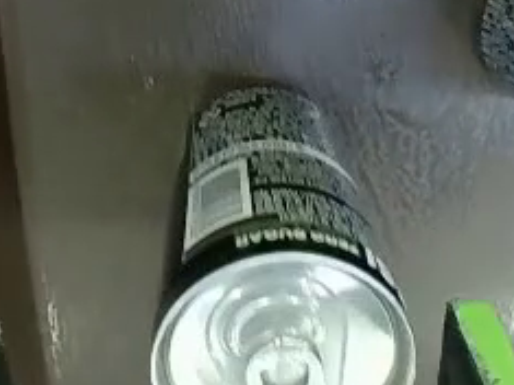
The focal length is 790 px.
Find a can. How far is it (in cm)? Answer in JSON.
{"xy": [281, 340], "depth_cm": 14.3}
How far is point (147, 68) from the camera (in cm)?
25.2
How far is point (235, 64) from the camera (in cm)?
25.1
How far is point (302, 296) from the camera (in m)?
0.14
